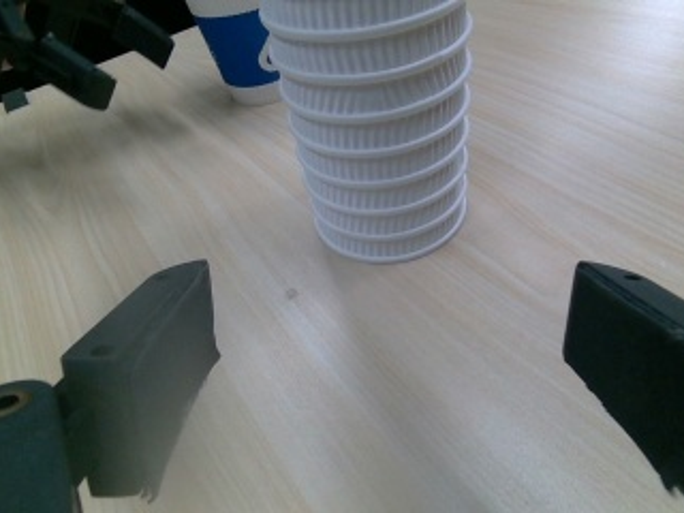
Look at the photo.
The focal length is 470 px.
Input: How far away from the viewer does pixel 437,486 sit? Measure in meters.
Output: 0.147 metres
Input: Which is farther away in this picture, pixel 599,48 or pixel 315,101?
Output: Pixel 599,48
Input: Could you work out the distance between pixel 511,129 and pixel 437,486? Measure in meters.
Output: 0.213 metres
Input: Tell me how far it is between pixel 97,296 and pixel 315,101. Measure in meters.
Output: 0.153 metres
